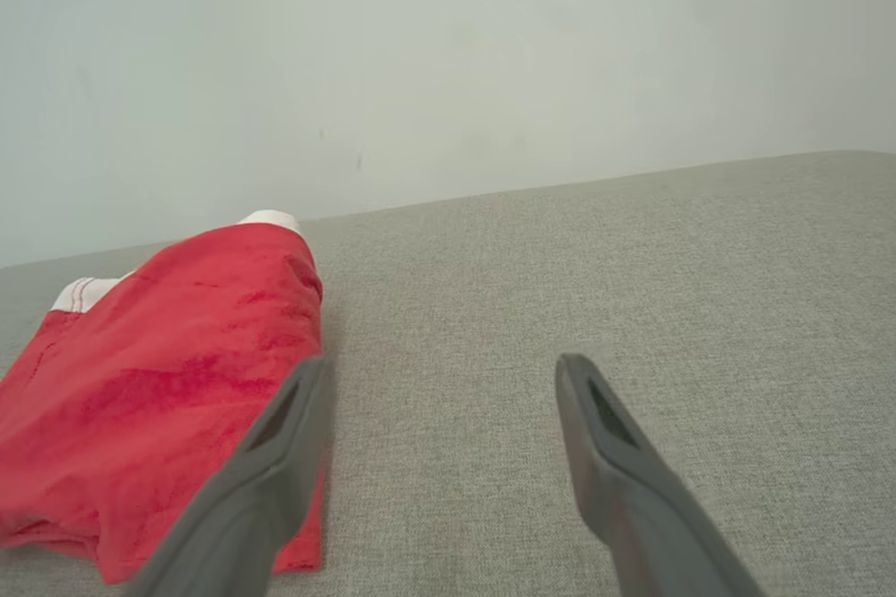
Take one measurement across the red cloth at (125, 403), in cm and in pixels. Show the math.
Actual span ≈ 16.8 cm
Edge pixels: (6, 546), (274, 225)
Apparent span = √((274 - 6)² + (546 - 225)²) = 418 px
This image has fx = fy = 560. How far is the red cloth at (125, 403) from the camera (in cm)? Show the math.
Distance from the camera = focal length · actual span / apparent span = 560 · 16.8 / 418 = 22.5 cm
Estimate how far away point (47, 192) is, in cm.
65.4
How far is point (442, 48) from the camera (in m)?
0.55
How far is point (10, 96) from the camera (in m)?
0.59
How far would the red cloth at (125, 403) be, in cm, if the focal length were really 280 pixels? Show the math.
Distance from the camera = focal length · actual span / apparent span = 280 · 16.8 / 418 = 11.3 cm
